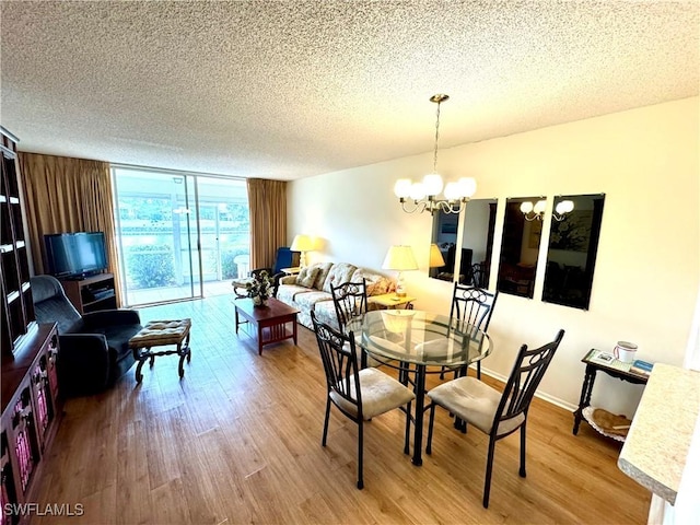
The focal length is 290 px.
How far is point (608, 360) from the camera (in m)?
2.172
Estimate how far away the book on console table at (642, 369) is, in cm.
205.9
